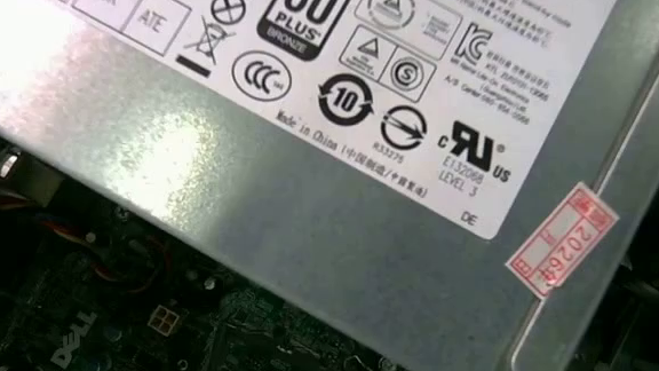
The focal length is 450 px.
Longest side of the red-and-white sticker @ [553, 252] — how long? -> The longest visible dimension of the red-and-white sticker @ [553, 252] is 0.015m.
